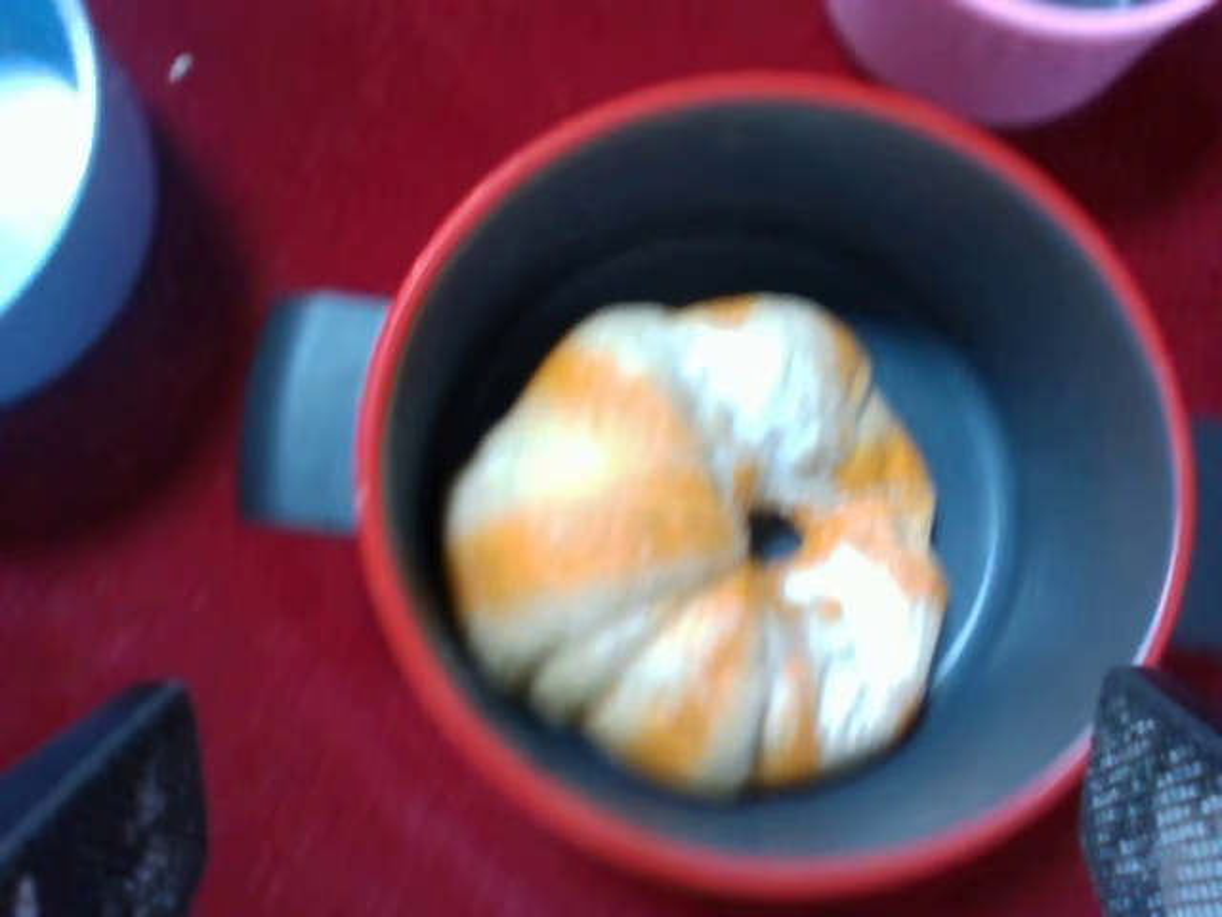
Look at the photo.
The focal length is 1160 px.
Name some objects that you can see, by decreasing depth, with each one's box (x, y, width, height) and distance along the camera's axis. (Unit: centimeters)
pink cup: [829, 0, 385, 126]; 24.4 cm
croissant: [443, 294, 504, 501]; 22.0 cm

